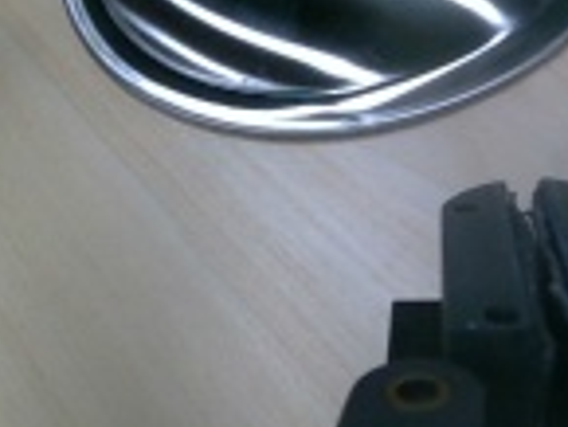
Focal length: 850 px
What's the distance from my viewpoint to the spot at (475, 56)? approx. 6.8 inches
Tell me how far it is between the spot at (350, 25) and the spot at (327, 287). approx. 2.3 inches
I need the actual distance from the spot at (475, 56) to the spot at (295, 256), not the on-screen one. approx. 2.2 inches
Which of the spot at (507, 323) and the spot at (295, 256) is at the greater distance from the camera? the spot at (295, 256)
